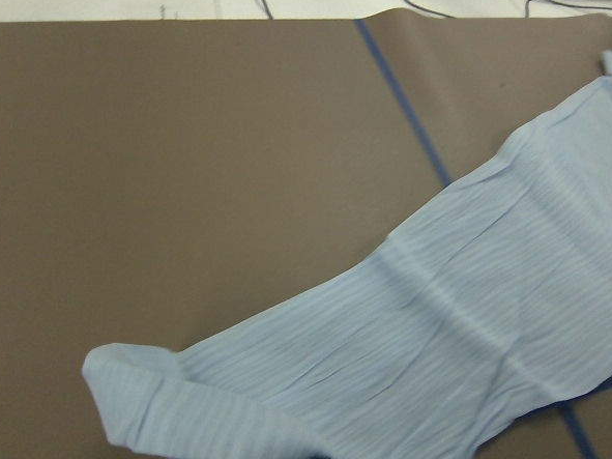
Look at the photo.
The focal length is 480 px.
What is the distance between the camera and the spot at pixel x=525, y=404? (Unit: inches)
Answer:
11.3 inches.
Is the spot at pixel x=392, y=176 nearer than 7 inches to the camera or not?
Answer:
Nope.
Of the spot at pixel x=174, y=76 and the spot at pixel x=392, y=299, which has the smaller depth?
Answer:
The spot at pixel x=392, y=299.
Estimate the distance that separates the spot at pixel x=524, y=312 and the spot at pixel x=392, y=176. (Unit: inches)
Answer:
5.4 inches.
